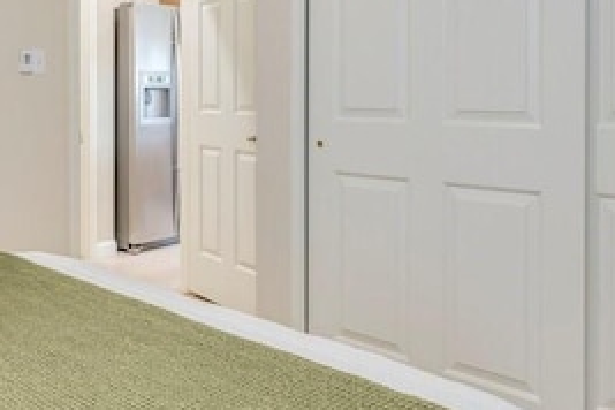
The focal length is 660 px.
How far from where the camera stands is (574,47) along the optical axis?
6.09 feet

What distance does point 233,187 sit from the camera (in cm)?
324

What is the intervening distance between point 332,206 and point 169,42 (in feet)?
8.29

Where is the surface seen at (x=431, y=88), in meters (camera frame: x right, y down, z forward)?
(0.38, -0.37, 2.13)

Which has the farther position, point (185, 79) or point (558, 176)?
point (185, 79)

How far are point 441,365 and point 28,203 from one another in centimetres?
175

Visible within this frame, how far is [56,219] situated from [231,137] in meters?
0.92

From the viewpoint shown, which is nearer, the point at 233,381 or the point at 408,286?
the point at 233,381

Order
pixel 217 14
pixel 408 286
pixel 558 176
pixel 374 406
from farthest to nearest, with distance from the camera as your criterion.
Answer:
1. pixel 217 14
2. pixel 408 286
3. pixel 558 176
4. pixel 374 406

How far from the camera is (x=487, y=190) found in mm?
2079

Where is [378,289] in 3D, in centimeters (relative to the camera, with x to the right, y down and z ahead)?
(22, 26, 236)

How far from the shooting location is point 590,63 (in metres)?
1.87

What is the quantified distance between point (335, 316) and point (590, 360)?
809 millimetres

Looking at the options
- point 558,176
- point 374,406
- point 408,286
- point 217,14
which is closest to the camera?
point 374,406

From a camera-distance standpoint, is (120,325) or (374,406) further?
(120,325)

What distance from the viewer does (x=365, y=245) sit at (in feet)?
7.76

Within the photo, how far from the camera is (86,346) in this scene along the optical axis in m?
1.16

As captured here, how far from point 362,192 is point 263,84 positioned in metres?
0.56

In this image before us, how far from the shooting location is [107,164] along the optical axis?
14.4 feet

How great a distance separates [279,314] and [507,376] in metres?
0.83

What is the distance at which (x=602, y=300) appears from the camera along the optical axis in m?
1.96

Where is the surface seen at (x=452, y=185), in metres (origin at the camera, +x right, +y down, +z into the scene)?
(0.43, -0.07, 2.15)

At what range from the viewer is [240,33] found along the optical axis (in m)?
3.07
